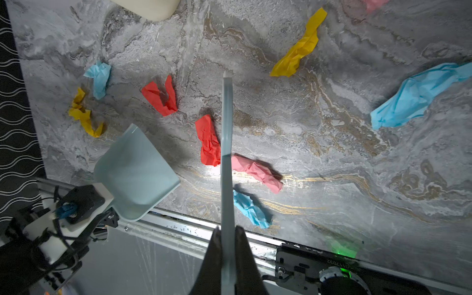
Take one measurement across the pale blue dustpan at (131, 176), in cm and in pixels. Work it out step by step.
Physical size ~ 12.5 cm
Edges: (108, 149), (156, 204)
Apparent size = sqrt((156 - 108)**2 + (204 - 149)**2) = 73 px
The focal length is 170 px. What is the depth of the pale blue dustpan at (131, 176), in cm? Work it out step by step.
Distance = focal length * physical size / apparent size = 170 * 12.5 / 73 = 29.1 cm
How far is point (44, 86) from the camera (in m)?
0.465
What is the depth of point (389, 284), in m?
0.240
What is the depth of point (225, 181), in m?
0.098
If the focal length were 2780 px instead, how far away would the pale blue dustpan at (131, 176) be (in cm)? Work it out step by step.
Distance = focal length * physical size / apparent size = 2780 * 12.5 / 73 = 476.0 cm
